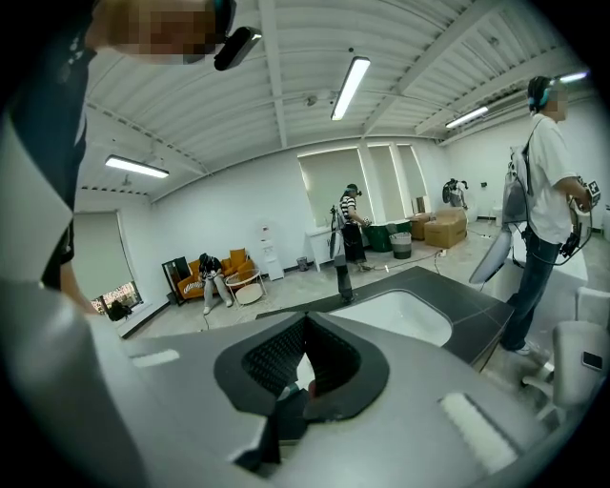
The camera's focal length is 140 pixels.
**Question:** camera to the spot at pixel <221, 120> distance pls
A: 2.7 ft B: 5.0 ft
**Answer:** B

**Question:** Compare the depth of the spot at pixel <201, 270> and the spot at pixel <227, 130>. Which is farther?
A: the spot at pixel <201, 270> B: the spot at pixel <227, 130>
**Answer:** A

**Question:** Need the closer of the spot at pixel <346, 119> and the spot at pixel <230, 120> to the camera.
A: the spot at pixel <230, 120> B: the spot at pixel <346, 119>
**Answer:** A

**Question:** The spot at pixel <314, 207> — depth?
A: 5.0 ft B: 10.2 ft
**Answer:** B

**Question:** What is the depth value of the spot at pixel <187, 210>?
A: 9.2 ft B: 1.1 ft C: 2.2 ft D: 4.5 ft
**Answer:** A

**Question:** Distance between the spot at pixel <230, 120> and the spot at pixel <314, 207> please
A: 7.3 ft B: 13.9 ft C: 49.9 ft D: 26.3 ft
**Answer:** A

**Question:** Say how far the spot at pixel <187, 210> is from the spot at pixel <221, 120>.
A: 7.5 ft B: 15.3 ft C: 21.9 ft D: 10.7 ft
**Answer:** A

